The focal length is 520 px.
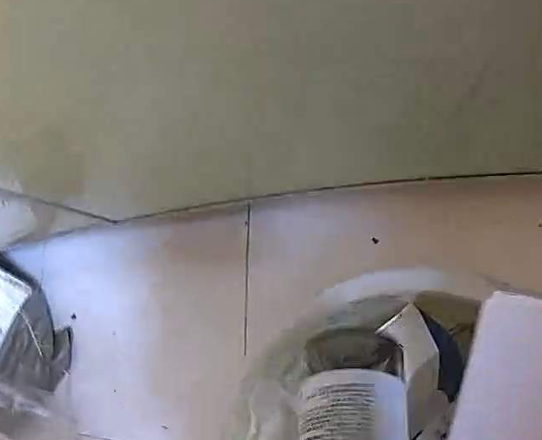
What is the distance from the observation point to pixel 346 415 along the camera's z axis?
0.102 m

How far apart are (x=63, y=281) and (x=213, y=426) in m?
0.221

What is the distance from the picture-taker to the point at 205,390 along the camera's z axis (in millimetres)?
418

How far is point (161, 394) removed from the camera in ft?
1.443

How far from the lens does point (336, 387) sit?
106 millimetres

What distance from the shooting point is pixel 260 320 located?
39.6cm

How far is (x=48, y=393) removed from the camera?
1.666ft

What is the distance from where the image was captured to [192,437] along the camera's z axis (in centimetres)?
41.8

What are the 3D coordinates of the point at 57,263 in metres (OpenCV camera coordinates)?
(-0.220, 0.035, 0.507)

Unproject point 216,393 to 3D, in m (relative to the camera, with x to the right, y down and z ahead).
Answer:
(-0.047, 0.141, 0.411)

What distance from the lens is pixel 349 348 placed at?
4.53 inches

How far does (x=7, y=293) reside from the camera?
1.606 feet

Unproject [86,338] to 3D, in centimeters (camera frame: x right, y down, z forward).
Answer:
(-18.8, 11.0, 49.4)
